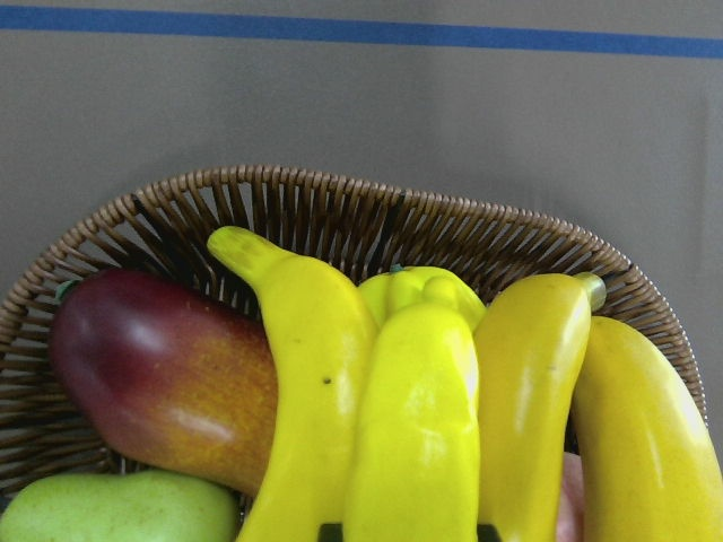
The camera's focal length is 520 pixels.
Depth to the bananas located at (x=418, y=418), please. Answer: 0.133 m.
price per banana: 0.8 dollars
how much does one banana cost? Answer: 0.8 dollars
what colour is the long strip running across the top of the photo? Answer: the strip is blue.
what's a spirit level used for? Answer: it's used to check whether a surface is perfectly horizontal or vertical.
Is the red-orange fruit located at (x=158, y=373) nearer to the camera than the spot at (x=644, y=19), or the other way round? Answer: The red-orange fruit located at (x=158, y=373).
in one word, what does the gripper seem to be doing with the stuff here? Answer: picking
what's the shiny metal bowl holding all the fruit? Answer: it's a woven wicker basket, not metal
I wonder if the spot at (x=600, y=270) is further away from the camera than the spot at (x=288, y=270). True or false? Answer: True.
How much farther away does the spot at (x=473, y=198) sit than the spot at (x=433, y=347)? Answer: 0.115 m.
